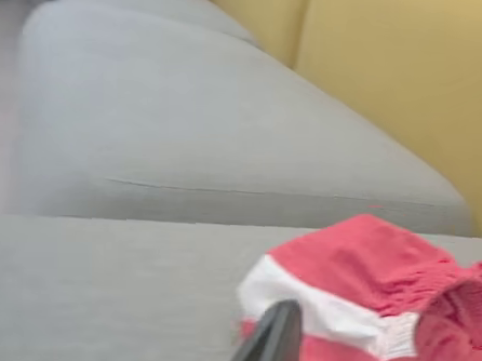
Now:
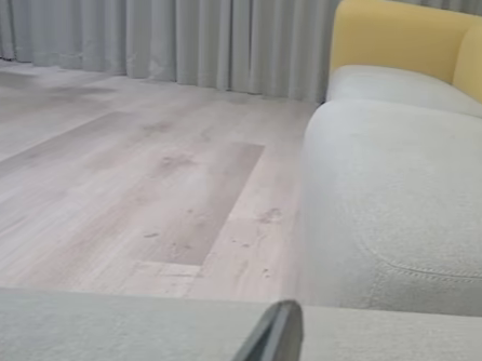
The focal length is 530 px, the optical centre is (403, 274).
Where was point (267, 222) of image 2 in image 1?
out of view
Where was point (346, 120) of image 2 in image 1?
[67, 24]
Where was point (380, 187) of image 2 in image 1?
[97, 97]
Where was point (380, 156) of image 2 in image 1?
[103, 64]
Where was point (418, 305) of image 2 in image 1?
[134, 218]
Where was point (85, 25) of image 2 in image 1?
out of view
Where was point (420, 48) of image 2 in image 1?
out of view
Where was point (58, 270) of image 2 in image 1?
out of view
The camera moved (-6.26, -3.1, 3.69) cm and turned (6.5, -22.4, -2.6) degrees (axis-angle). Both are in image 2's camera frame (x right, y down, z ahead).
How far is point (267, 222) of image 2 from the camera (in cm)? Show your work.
Same point in image 1: out of view, so can't triangulate
Estimated depth: about 150.3 cm
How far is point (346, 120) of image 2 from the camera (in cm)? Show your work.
Same point in image 1: (67, 24)
Lens distortion: too large to triangulate
Estimated depth: about 116.3 cm
